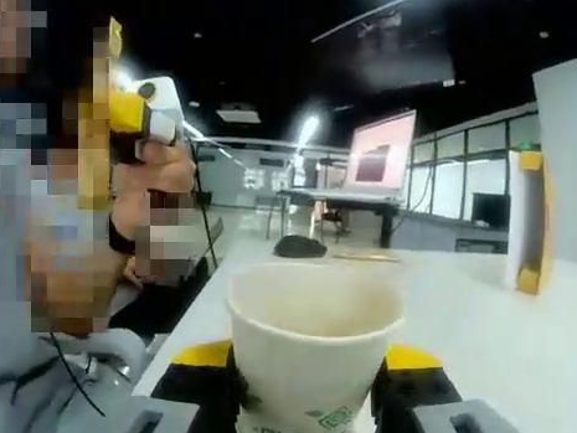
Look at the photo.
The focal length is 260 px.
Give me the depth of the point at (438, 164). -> Approximately 4.54 meters
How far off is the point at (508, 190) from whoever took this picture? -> Approximately 2.78 meters
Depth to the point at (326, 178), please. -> Approximately 5.19 meters
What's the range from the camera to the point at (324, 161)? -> Approximately 5.21 meters
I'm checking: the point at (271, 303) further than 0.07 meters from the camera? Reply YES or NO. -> YES
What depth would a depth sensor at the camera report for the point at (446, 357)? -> Approximately 0.16 meters
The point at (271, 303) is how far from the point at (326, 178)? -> Approximately 5.20 meters
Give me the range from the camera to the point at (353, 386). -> Approximately 0.07 meters
